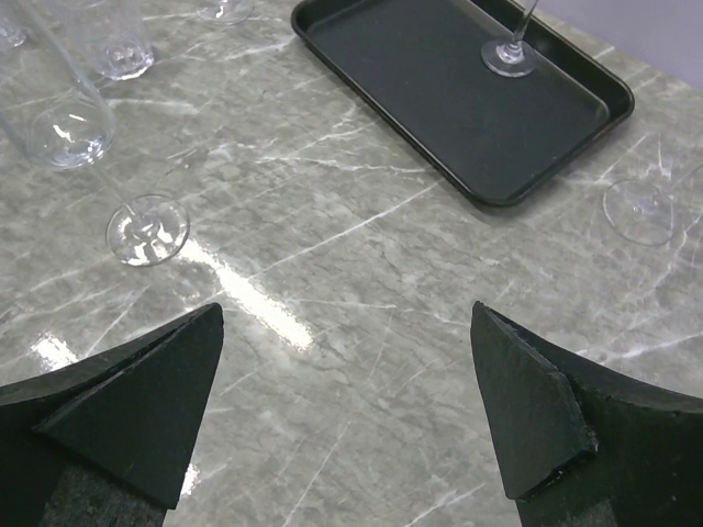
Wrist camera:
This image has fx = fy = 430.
I want to know how far point (x=181, y=18) is from the tray seen at (x=439, y=110). Report lengths in inches. No need to be exact. Tell me briefly.
Answer: My estimate is 13 inches.
Estimate the distance between the camera and the tray seen at (x=439, y=110). Report lengths in inches. No need to be exact. Tell me briefly.
Answer: I'd estimate 18 inches.
please estimate depth for point (x=181, y=18)
Report lengths in inches. No need to be exact. Tell me briefly.
Answer: It's about 20 inches away.
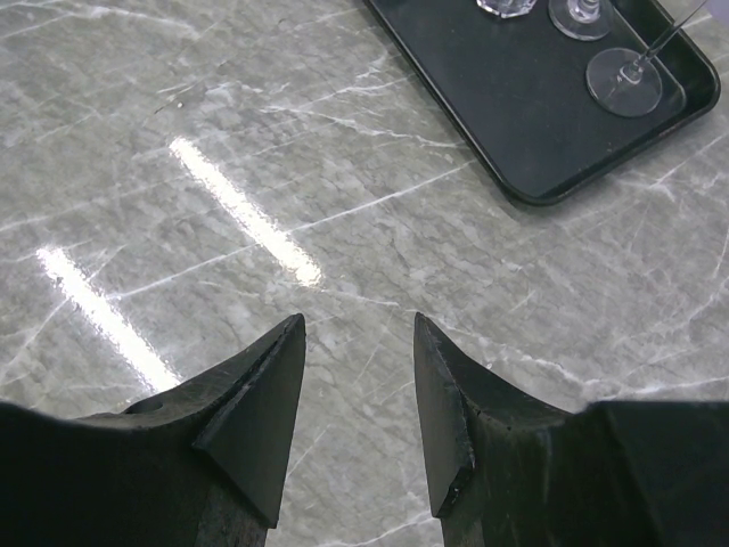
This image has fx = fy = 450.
I want to know how far the black tray seen at (x=535, y=125) is from point (x=587, y=286). Report lengths in inches. No need to be exact. Tell me briefly.
Answer: My estimate is 6 inches.
Estimate the distance between the camera and point (x=276, y=389). Report lengths in inches. No need to be exact. Tell me briefly.
Answer: I'd estimate 4 inches.
please estimate depth for the black tray seen at (x=535, y=125)
Report lengths in inches. No need to be exact. Tell me briefly.
Answer: It's about 16 inches away.
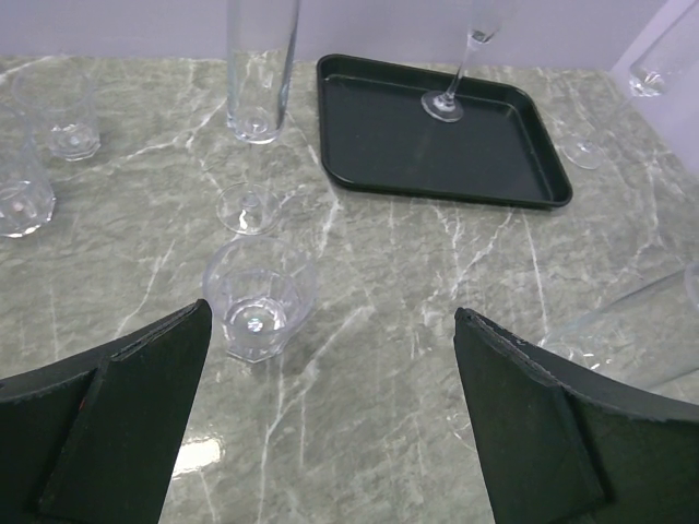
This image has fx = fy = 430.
I want to know how far point (x=141, y=81) is from the small tumbler seen at (x=259, y=298). Report lengths in inches. No need to be exact. Tell me briefly.
Answer: My estimate is 13 inches.
Estimate the distance between the camera and the small tumbler seen at (x=259, y=298). Report lengths in inches. No need to be exact. Tell me briefly.
Answer: I'd estimate 16 inches.
please estimate depth for point (x=564, y=366)
Report lengths in inches. No need to be exact. Tell me briefly.
Answer: It's about 4 inches away.
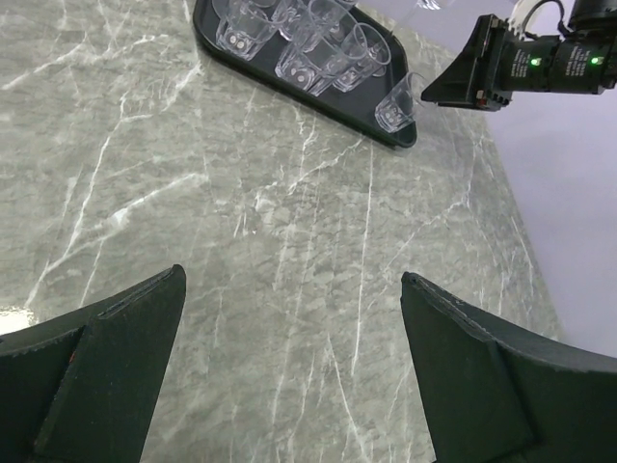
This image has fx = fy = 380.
I want to know how far the tray seen at (x=337, y=112) is from point (x=390, y=193). Report lengths in inches. No need to be exact. Tell me briefly.
Answer: My estimate is 5 inches.
Estimate the distance between the camera and point (x=316, y=301). Report lengths in inches. No need to be exact. Tell me briefly.
Answer: I'd estimate 15 inches.
please estimate depth for the tray seen at (x=337, y=112)
Report lengths in inches. No need to be exact. Tell me briefly.
Answer: It's about 19 inches away.
